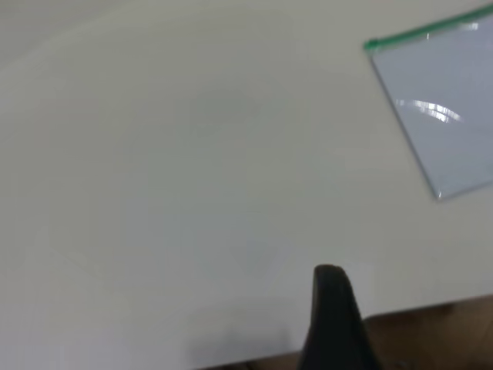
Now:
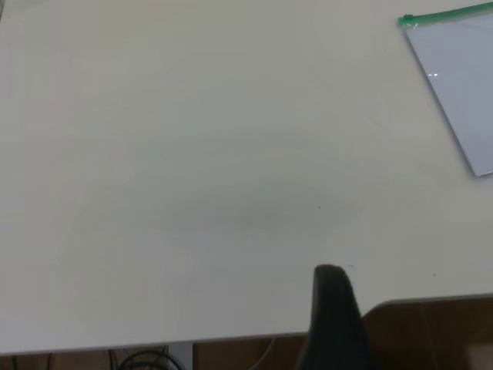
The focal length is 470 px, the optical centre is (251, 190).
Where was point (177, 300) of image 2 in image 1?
[194, 335]
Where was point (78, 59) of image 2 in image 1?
[68, 111]
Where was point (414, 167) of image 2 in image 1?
[385, 194]
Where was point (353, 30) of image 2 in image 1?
[323, 58]
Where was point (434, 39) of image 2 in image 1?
[398, 63]
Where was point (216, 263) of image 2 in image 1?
[223, 299]
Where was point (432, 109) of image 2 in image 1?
[399, 136]
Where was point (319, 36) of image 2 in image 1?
[292, 67]
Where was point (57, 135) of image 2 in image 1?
[64, 191]
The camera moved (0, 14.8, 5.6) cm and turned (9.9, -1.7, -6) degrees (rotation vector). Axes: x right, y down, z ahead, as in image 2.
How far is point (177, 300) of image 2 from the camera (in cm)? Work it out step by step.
In image 1: (194, 335)
Lens distortion: small
Corrected for the turn = (194, 335) rotated by (-9.9, 1.7, 6) degrees = (184, 422)
Disparity in y = 422 - 300 = 122 px
Pixels from centre = 422 - 190 = 232 px
Depth = (focal length * move down - pixels from centre * move ahead) / disparity = (470 * 14.8 - 232 * 5.6) / 122 = (6956 - 1299.2) / 122 = 5656.8 / 122 = 46.4 cm
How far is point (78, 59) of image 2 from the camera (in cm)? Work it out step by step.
In image 1: (68, 111)
Lens distortion: small
Corrected for the turn = (68, 111) rotated by (-9.9, 1.7, 6) degrees = (92, 176)
Disparity in y = 176 - 59 = 117 px
Pixels from centre = 176 - 190 = -14 px
Depth = (focal length * move down - pixels from centre * move ahead) / disparity = (470 * 14.8 - (-14) * 5.6) / 117 = (6956 - (-78.4)) / 117 = 7034.4 / 117 = 60.1 cm
